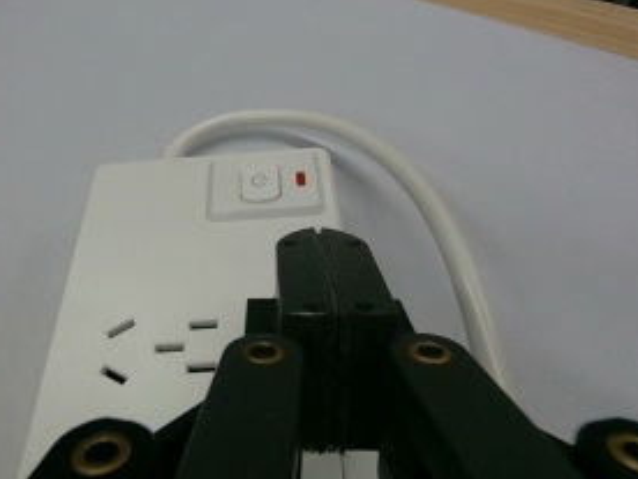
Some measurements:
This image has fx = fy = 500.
measured depth of point (40,56)	26.8 centimetres
measured depth of the switch located at (262,183)	16.7 centimetres
measured depth of point (8,79)	25.4 centimetres
measured depth of point (84,357)	13.0 centimetres
